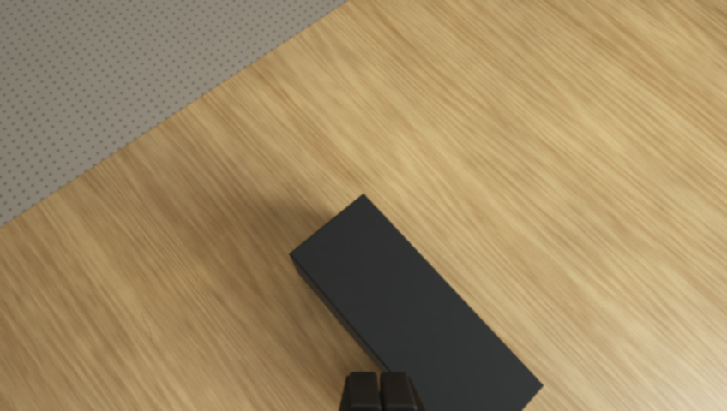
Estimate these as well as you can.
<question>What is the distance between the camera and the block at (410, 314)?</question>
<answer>6.3 in</answer>
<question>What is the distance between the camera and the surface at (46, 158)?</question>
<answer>41.0 in</answer>
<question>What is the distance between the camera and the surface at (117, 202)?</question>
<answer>8.4 in</answer>
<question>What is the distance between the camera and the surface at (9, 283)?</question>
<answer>7.8 in</answer>
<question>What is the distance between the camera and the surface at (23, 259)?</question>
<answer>7.9 in</answer>
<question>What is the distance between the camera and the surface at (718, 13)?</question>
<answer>11.0 in</answer>
